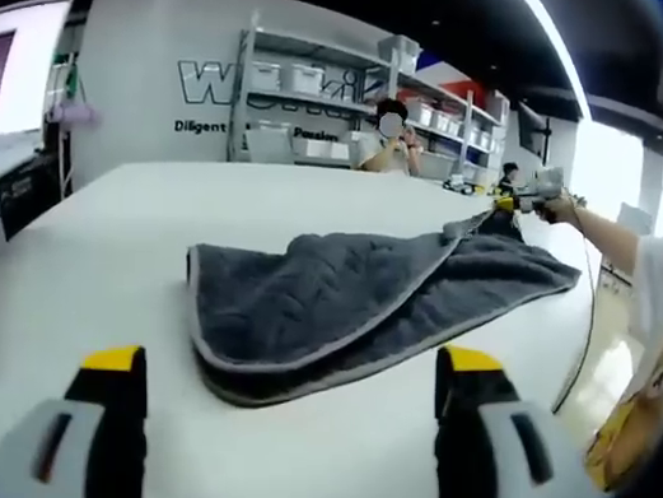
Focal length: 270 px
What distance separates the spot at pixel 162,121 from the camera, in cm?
197.2 centimetres
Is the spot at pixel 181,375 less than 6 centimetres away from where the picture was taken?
no
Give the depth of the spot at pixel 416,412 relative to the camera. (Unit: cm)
14.1 centimetres
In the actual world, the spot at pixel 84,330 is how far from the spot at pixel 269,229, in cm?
29.3 centimetres
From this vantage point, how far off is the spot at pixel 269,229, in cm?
39.3 centimetres
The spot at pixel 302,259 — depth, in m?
0.235 metres
